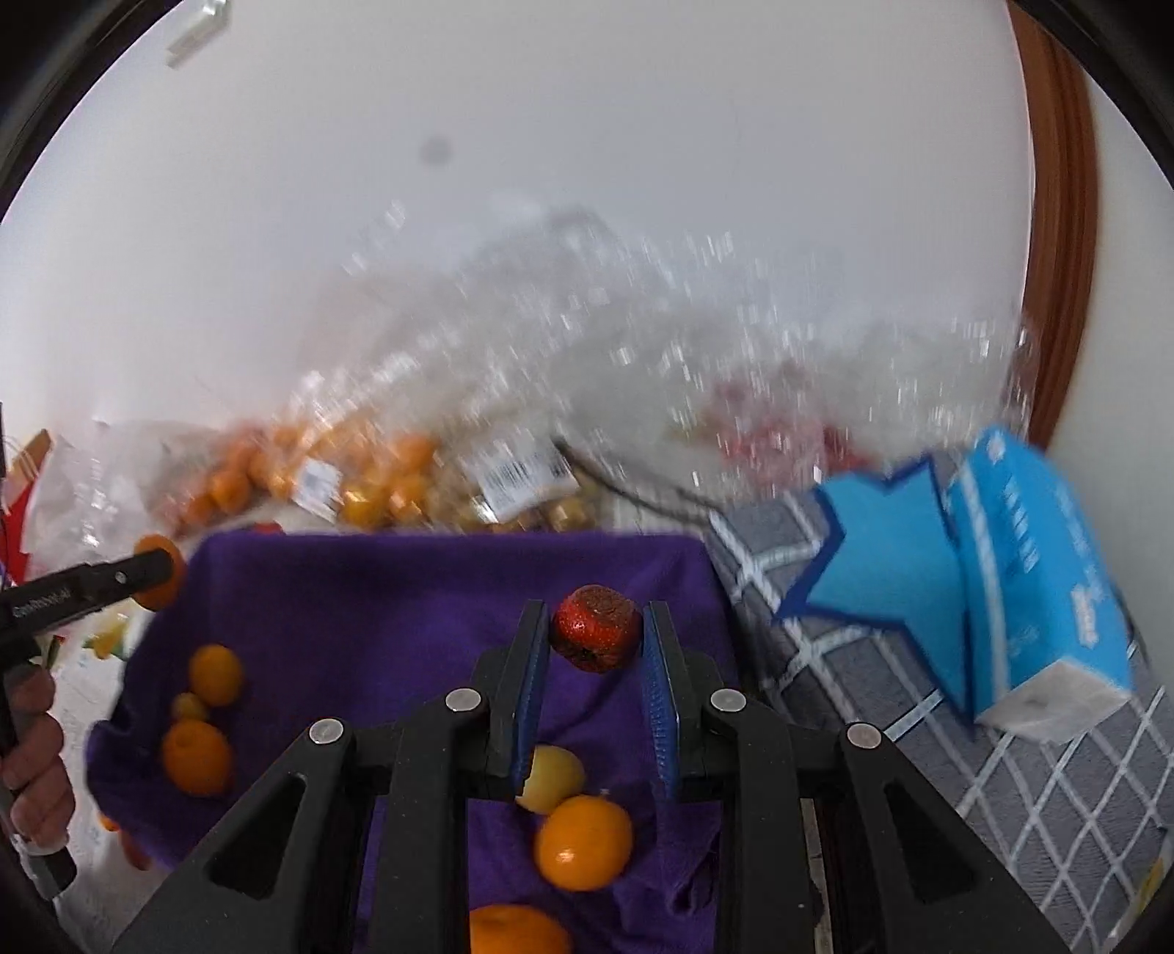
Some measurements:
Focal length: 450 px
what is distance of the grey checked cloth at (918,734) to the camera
11.5 cm
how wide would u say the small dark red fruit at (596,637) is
2.3 cm
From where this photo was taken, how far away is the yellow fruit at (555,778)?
13.8 cm
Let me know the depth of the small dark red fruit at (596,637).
10.9 cm
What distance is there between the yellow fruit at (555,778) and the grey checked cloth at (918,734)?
13.3 cm
